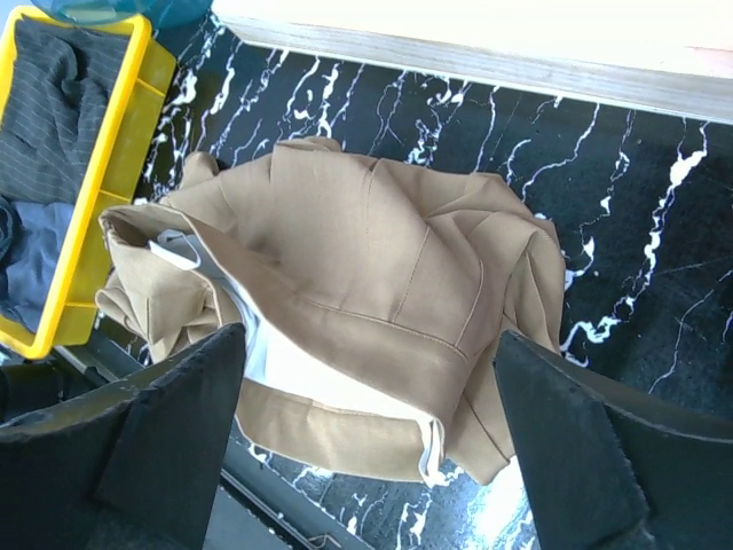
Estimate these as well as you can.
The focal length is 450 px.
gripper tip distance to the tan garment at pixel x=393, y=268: 13.6 centimeters
